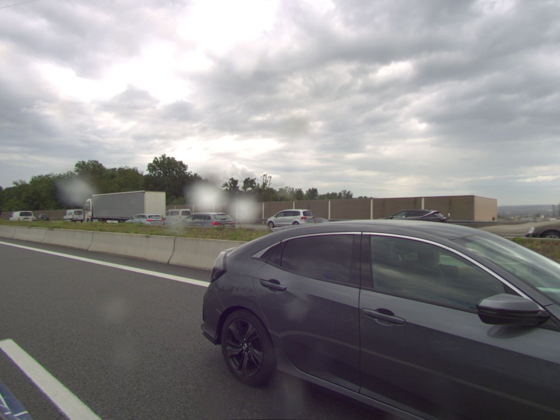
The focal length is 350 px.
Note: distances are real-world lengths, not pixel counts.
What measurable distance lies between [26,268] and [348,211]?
102 feet

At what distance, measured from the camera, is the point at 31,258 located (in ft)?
40.1

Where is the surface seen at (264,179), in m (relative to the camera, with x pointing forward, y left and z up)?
(53.93, 2.39, 4.70)

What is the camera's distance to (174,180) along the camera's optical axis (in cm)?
7024

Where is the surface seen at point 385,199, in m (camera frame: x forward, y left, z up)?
(34.77, -10.42, 1.04)

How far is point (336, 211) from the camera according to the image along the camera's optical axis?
38.3 metres

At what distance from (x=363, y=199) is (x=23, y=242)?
28.7 meters

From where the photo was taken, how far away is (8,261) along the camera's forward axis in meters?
11.3

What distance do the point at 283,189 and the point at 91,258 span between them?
52.3 metres

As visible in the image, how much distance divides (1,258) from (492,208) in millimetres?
32061

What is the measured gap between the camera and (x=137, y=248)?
11.8 m

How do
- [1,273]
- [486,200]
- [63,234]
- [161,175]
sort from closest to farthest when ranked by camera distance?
1. [1,273]
2. [63,234]
3. [486,200]
4. [161,175]

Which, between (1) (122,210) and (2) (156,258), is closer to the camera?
(2) (156,258)

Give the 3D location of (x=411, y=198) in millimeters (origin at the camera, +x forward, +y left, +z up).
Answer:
(33158, -12338, 1027)

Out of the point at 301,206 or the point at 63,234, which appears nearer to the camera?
the point at 63,234

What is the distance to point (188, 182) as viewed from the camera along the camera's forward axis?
241 feet

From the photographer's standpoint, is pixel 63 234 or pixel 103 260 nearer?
pixel 103 260

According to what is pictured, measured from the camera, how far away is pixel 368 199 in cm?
3592

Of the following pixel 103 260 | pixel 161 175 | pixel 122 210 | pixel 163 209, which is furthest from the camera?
pixel 161 175

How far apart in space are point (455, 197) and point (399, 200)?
481 cm

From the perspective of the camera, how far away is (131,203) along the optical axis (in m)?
39.3

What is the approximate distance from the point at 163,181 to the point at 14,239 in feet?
157

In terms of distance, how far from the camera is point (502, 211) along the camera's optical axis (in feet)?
93.8
